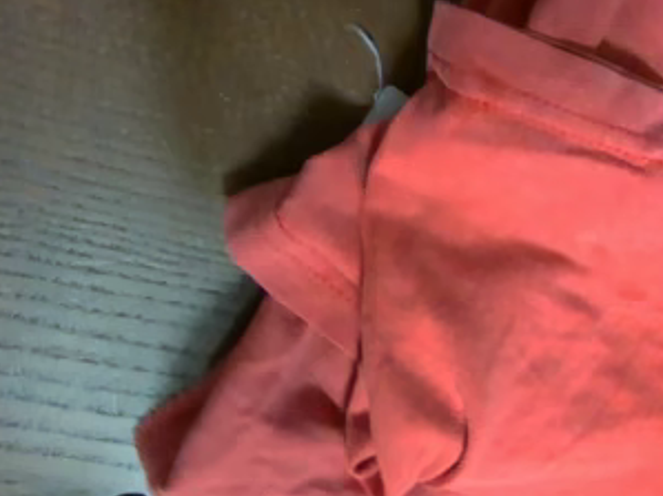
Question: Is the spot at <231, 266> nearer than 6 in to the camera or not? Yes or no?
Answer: No

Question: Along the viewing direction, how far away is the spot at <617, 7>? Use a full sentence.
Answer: The camera sees the spot at <617, 7> at a depth of 7.2 in.

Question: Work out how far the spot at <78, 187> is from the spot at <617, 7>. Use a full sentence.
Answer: The distance of the spot at <78, 187> from the spot at <617, 7> is about 5.8 in.

